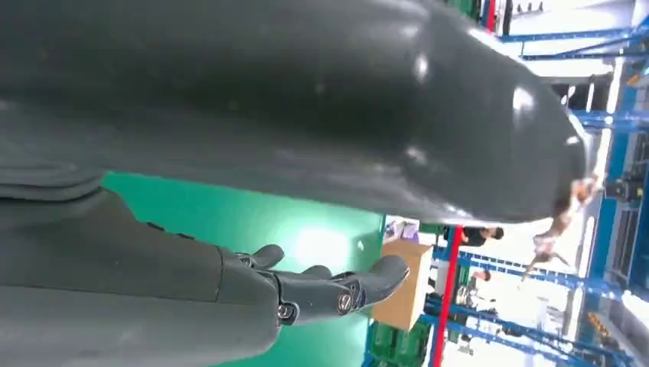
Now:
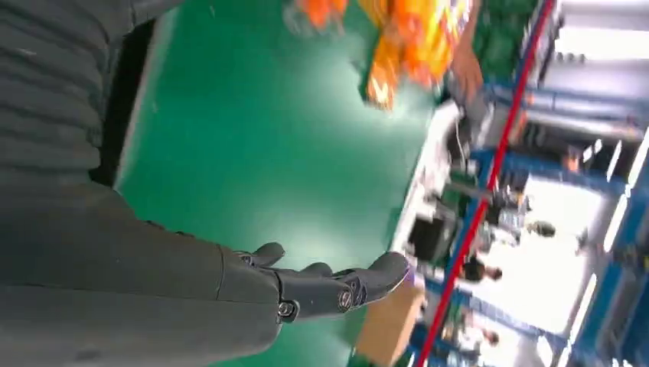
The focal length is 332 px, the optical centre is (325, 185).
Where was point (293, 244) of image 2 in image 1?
[279, 199]
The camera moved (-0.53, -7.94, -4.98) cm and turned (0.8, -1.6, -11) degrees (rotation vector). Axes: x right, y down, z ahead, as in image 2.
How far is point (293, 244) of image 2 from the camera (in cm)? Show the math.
Match in image 1: (279, 199)
Lens distortion: small
Without the rotation = (279, 199) rotated by (-0.8, 1.6, 11) degrees = (286, 195)
Parallax in y = 195 − 244 = -49 px
Pixels from centre = 195 − 185 = 10 px
Depth = (focal length × move down − pixels from centre × move ahead) / parallax = (332 × (-7.94) − 10 × (-4.98)) / (-49) = (-2636.08 − (-49.8)) / (-49) = -2586.28 / (-49) = 52.8 cm
